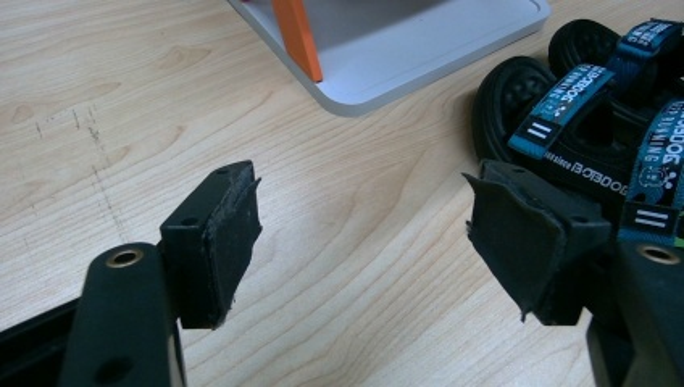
What's the depth of the orange post in this frame? In centimeters, please. A rough figure will do. Tell me briefly.
Answer:
23cm, roughly.
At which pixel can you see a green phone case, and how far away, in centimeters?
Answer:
I can't find the green phone case in this picture.
Locate a wooden table with one point.
Answer:
(121, 97)
